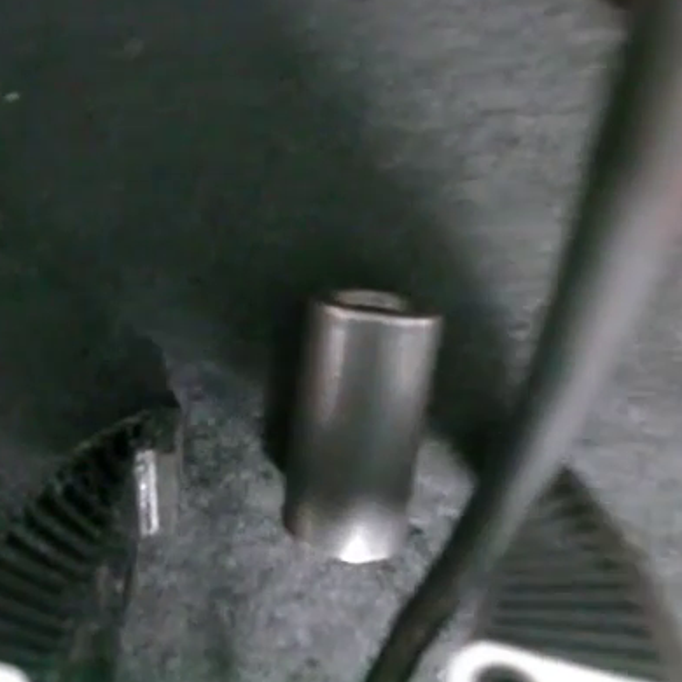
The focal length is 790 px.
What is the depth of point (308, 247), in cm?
10.3
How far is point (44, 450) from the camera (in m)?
0.112
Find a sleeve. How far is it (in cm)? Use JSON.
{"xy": [357, 415], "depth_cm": 9.6}
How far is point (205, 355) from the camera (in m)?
0.107
